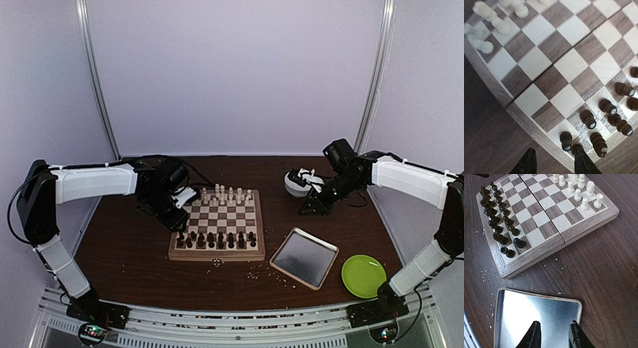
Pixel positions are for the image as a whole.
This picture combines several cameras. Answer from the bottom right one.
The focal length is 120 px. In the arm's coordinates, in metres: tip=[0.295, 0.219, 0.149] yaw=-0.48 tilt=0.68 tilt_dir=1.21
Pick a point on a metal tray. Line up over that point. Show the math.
Metal tray: pixel (539, 308)
Going straight down, the gripper lands at: (561, 307)
Error right in the image ≈ -0.042 m
Error up in the image ≈ -0.002 m
Image right, in the arm's axes = (cos(yaw), sin(yaw)) = (cos(-0.48), sin(-0.48)) = (0.887, -0.462)
Image up, in the arm's axes = (-sin(yaw), cos(yaw)) = (0.462, 0.887)
Move = error right × image right + error up × image up = -0.042 × (0.887, -0.462) + (-0.002) × (0.462, 0.887) = (-0.038, 0.018) m
New position = tip + move = (0.295, 0.219) + (-0.038, 0.018) = (0.257, 0.237) m
Length of the move = √((-0.038)² + 0.018²) = 0.042 m
Already lined up (within 0.02 m)? 0.042 ≥ 0.02, so no
